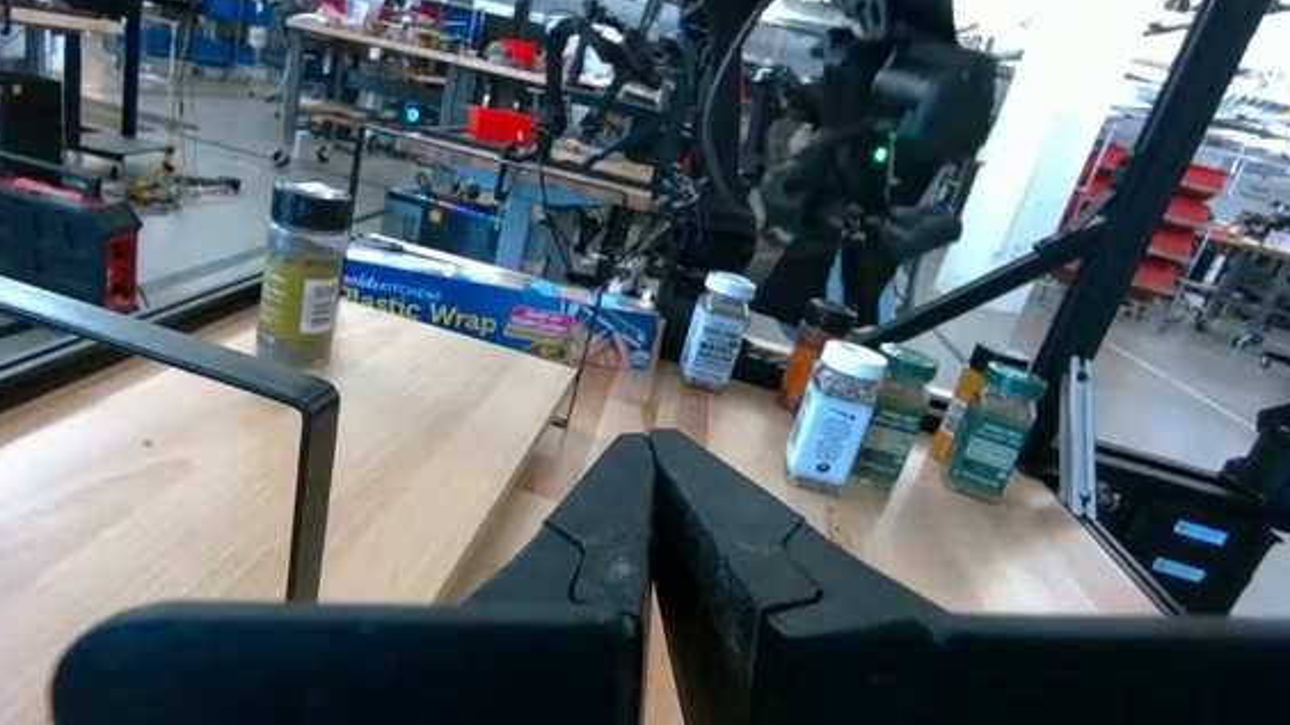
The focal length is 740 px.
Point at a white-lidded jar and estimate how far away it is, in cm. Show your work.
Location: (829, 431)
Opposite edges: (808, 486), (859, 346)
Apparent size = sqrt((859 - 808)^2 + (486 - 346)^2) = 149 px
Real size ≈ 11.1 cm
Distance from the camera = focal length * real size / apparent size = 740 * 11.1 / 149 = 55.1 cm
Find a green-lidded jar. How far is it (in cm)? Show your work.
Location: (1002, 410)
Opposite edges: (967, 492), (1020, 371)
Apparent size = sqrt((1020 - 967)^2 + (492 - 371)^2) = 132 px
Real size ≈ 11.0 cm
Distance from the camera = focal length * real size / apparent size = 740 * 11.0 / 132 = 61.7 cm
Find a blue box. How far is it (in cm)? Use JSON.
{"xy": [504, 307], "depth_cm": 67.4}
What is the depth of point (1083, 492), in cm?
65.0
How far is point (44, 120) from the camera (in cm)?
278.2
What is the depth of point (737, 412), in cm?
66.7
